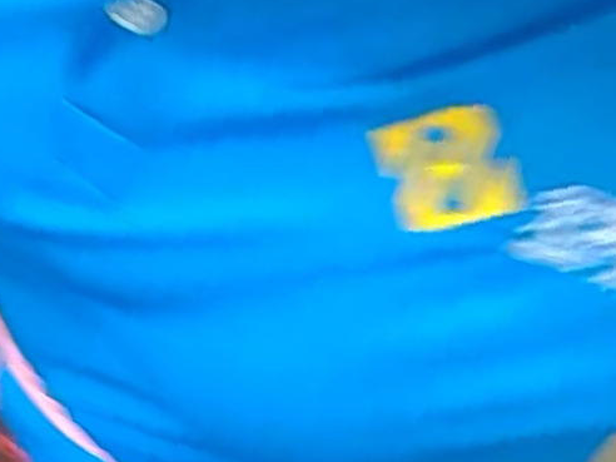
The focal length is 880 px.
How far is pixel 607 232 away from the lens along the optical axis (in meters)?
0.209

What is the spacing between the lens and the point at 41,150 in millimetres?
249

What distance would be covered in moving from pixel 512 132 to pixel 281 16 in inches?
2.19

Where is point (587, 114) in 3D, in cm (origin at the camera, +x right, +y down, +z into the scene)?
(5.6, -2.4, 19.8)

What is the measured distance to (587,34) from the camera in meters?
0.190

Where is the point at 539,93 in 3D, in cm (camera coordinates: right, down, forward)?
(4.6, -2.8, 19.7)

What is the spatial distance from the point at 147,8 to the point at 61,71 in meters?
0.035

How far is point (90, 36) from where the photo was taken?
0.218 metres

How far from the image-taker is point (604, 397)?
0.773ft

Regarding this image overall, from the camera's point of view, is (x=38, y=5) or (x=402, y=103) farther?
(x=38, y=5)

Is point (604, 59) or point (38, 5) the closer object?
point (604, 59)

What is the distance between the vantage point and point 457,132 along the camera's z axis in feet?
0.670

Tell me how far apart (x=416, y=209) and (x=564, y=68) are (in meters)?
0.043

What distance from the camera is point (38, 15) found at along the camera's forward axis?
0.230 metres

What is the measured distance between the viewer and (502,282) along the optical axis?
8.61 inches

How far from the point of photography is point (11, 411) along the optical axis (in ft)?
1.451

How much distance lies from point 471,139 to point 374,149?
0.069ft

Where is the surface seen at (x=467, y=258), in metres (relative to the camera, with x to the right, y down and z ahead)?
(0.036, 0.007, 0.217)

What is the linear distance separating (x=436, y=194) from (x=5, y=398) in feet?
1.010

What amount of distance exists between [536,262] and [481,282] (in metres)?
0.013
